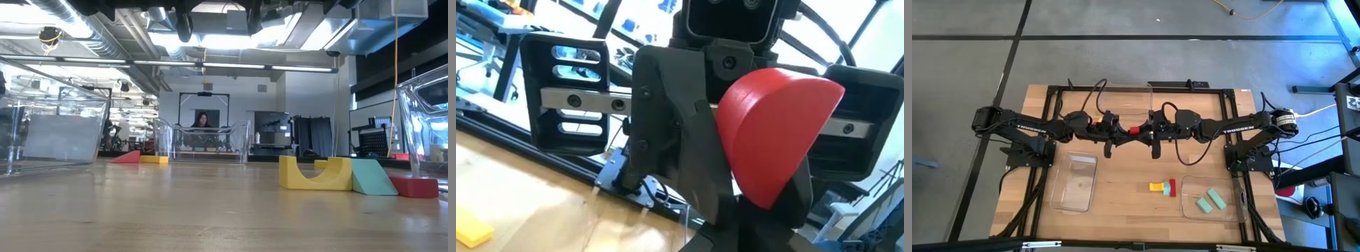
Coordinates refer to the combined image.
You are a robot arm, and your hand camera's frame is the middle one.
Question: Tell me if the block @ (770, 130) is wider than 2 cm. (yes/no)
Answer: yes

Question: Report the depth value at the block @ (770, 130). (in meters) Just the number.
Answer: 0.094

